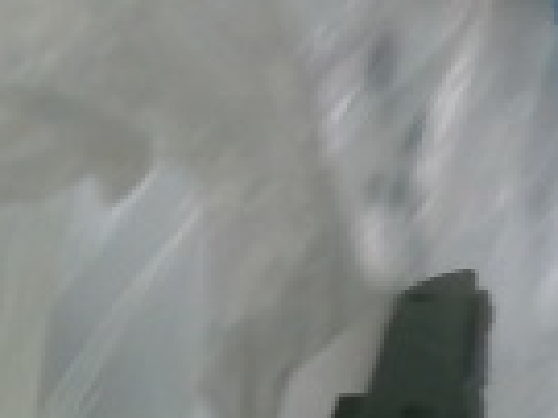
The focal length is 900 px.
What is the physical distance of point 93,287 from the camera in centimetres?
18.5

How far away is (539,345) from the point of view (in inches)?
6.39

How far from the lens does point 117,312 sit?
0.182 meters

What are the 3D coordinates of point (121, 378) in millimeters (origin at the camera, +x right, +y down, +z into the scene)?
(-28, 32, 177)

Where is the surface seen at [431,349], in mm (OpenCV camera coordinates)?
(15, 14, 87)

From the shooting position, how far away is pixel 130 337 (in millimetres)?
180

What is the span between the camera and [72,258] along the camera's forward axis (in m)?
0.186

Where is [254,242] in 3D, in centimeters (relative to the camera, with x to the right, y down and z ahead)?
(-0.3, 0.5, 14.0)

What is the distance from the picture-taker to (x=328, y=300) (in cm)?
13.8

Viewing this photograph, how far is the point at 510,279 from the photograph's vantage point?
0.171 metres

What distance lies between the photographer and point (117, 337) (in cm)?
18.0

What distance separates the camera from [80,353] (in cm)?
18.0
